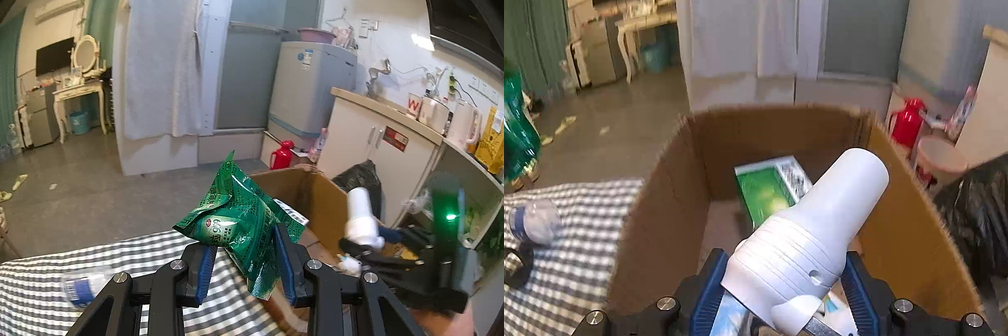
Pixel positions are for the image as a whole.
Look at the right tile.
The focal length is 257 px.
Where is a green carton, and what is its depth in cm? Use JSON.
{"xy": [768, 189], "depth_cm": 27.8}
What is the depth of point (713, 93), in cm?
132.9
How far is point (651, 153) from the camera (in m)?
1.259
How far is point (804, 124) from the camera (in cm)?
29.5
